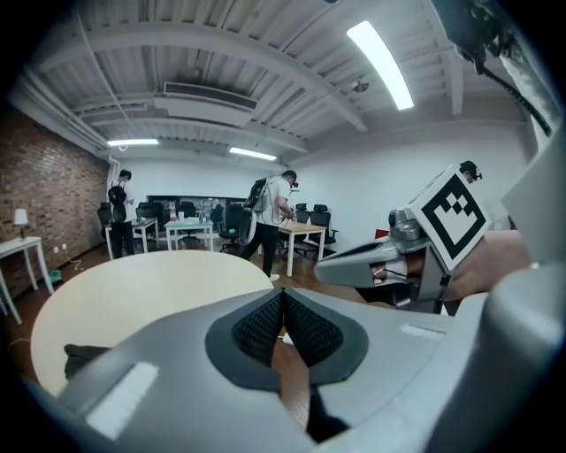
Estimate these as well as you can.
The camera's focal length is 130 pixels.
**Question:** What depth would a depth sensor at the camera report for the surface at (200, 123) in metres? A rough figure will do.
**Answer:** Maybe 1.9 meters.

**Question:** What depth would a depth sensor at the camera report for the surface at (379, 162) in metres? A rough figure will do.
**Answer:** It's about 2.0 meters away.

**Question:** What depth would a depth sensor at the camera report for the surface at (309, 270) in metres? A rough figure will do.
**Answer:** Estimated at 2.2 meters.

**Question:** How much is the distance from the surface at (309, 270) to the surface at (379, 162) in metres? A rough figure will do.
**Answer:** Estimated: 2.4 meters.

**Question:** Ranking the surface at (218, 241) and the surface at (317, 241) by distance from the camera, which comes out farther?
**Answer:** That would be the surface at (218, 241).

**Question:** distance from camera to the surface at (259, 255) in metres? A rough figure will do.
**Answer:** It's 2.8 meters away.

